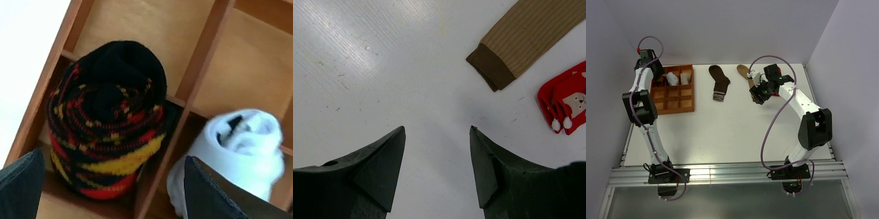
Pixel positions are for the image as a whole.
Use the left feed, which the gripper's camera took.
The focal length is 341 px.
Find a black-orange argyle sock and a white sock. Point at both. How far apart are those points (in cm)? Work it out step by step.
Black-orange argyle sock: pixel (106, 119), depth: about 17.0 cm
White sock: pixel (236, 150), depth: about 17.9 cm
Offset in the image plane: about 7.0 cm
Depth offset = 17.9 - 17.0 = 0.9 cm
Total distance = sqrt(offset in the image plane^2 + depth offset^2) = sqrt(7.0^2 + 0.9^2) = 7.1 cm
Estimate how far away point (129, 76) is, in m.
0.179
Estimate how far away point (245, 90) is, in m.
0.249
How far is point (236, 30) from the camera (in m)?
0.244
